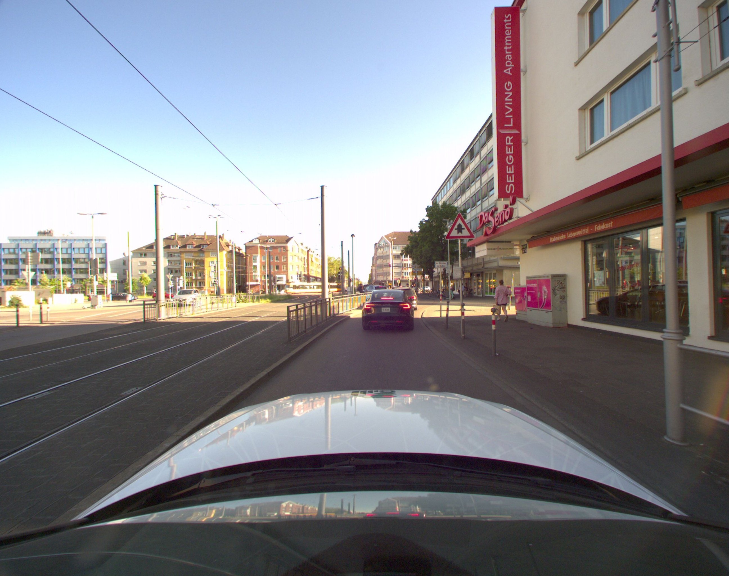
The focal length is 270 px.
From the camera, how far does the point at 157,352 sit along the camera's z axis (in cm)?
636

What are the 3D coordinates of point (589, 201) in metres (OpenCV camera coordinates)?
(5.13, -1.96, 6.38)

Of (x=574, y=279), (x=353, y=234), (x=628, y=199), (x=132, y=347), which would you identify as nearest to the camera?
(x=628, y=199)

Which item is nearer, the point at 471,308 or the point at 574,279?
the point at 574,279

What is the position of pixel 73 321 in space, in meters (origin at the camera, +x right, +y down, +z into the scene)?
(-16.03, 1.86, 14.77)

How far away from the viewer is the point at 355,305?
16557 millimetres

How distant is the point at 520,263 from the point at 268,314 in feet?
42.0

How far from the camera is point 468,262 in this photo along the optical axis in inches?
1491

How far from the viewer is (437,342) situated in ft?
24.6

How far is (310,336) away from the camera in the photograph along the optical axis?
781 cm

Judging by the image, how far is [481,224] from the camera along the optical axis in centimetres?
1125

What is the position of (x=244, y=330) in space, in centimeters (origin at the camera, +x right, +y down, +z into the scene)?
(-431, 150, 940)

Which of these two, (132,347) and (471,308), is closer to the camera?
(132,347)

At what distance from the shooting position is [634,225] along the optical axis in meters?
6.60

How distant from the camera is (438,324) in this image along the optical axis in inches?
417

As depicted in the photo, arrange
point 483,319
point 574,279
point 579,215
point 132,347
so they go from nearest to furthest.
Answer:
point 132,347 < point 579,215 < point 574,279 < point 483,319

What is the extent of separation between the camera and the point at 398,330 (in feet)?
30.9

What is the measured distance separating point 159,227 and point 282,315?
7195mm

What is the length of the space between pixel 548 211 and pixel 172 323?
14.5 meters

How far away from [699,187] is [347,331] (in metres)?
8.78

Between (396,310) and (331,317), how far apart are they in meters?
4.46

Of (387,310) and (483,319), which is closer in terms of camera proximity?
(387,310)

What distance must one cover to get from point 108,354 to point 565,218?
12089 mm
